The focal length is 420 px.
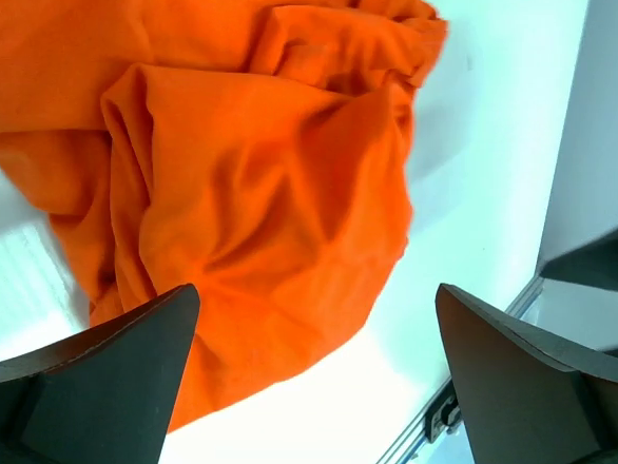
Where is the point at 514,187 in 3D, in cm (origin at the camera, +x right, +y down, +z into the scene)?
(26.3, -5.7, 52.2)

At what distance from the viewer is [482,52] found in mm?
365

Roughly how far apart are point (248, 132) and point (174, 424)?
0.532ft

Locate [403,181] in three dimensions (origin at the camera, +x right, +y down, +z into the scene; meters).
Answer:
(0.051, -0.027, 0.224)

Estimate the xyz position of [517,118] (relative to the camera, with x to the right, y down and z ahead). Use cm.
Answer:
(23.7, -12.9, 46.5)

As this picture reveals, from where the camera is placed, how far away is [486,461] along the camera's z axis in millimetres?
104

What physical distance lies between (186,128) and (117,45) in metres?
0.034

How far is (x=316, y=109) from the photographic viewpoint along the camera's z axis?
0.204 metres

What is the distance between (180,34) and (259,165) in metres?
0.059

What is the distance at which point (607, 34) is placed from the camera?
21.31 inches

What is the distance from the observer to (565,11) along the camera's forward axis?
0.474m

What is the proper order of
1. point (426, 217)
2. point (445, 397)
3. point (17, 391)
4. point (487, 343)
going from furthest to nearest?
1. point (445, 397)
2. point (426, 217)
3. point (487, 343)
4. point (17, 391)

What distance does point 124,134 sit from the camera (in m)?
0.146

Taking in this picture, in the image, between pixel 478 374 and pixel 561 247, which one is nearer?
pixel 478 374

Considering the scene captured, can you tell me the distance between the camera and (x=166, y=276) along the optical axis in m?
0.169

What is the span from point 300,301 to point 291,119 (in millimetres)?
86

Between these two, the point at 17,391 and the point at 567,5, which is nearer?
the point at 17,391

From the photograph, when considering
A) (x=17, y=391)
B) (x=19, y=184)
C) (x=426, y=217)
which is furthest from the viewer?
(x=426, y=217)

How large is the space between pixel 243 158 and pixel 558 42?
494 mm

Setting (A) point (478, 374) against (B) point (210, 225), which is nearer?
(A) point (478, 374)

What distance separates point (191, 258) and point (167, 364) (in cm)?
6.0

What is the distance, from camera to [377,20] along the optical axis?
0.226 metres

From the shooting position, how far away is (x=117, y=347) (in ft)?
0.305
